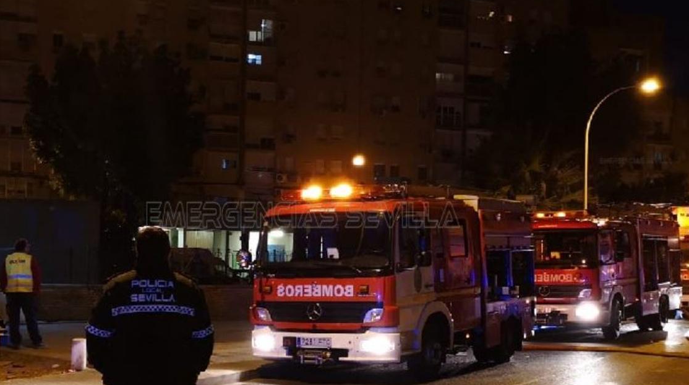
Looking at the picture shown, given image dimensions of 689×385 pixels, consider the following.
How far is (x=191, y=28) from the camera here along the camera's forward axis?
177 ft

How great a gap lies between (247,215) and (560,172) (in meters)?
14.7

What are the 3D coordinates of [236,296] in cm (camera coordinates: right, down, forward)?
(-277, 269, 2399)

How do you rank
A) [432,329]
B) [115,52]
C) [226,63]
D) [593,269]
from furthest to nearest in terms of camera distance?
[226,63] > [115,52] > [593,269] > [432,329]

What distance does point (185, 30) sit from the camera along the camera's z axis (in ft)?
177

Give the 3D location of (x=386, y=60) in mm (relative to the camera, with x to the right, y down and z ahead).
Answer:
(2619, -8305, 58680)

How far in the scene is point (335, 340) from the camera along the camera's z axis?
1288 centimetres

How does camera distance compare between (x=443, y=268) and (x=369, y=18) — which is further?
(x=369, y=18)

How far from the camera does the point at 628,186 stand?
52462 mm

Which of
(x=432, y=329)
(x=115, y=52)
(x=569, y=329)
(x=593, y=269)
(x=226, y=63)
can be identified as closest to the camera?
(x=432, y=329)

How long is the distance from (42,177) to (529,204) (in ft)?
116

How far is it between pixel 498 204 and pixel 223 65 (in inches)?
1582

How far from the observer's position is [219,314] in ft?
77.7

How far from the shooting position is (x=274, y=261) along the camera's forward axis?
1358 cm

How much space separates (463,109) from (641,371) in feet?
160

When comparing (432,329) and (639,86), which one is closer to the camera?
(432,329)

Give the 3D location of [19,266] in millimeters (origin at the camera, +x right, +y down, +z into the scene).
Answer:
(-5574, 1273, 15981)

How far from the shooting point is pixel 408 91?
196 feet

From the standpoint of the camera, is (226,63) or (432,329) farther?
(226,63)

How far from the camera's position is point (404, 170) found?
59.8m

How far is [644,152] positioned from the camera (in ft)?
208

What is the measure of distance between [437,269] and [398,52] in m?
46.5

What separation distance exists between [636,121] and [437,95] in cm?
1642
